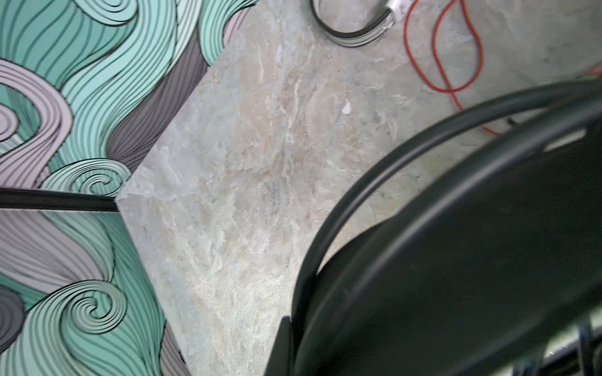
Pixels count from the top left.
Query: From the camera, how far is the spot at (x=244, y=88), in centimetres? Tell me briefly.
Result: 47.9 cm or so.
Query: From the camera, how far is the spot at (x=293, y=88), in centimetres? Tell me briefly.
Result: 43.5 cm or so.
Query: From the camera, how far is the spot at (x=277, y=219), in centimetres? Tell me briefly.
Result: 41.6 cm or so.
Query: From the camera, how far is the spot at (x=270, y=281), in centimetres? Tell me briefly.
Result: 40.7 cm or so.
Query: From the camera, how far is the spot at (x=119, y=66), in centimetres? Tell me briefly.
Result: 44.2 cm or so.
Query: From the camera, how far is the spot at (x=318, y=21), in centimetres? Tell me briefly.
Result: 39.5 cm or so.
Query: In this picture, how far from the camera is the spot at (x=161, y=366), in centimetres? Tell me briefly.
Result: Its depth is about 46.9 cm.
Query: In three-dimensional space, how far apart are the spot at (x=244, y=88) and the spot at (x=318, y=21), in centimetres? Tell me briefly.
Result: roughly 18.2 cm
